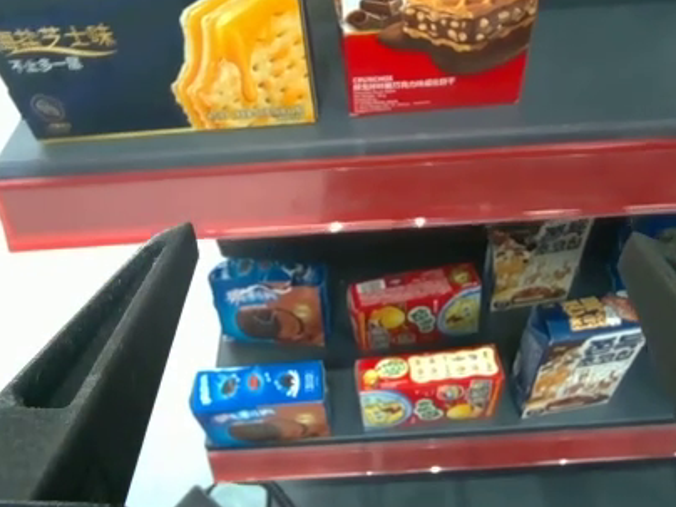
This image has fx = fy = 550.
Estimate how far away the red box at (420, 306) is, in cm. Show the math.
Physical size ≈ 14.4 cm
Opposite edges: (352, 318), (479, 297)
Size in pixels = √((479 − 352)² + (318 − 297)²) = 129 px
Depth = focal length × physical size / size in pixels = 550 × 14.4 / 129 = 61.4 cm
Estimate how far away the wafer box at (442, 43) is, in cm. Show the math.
Physical size ≈ 9.5 cm
Opposite edges: (343, 43), (527, 43)
Size in pixels = 527 − 343 = 184 px
Depth = focal length × physical size / size in pixels = 550 × 9.5 / 184 = 28.4 cm
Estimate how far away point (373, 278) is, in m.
0.64
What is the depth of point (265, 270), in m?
0.63
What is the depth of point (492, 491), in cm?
96.1
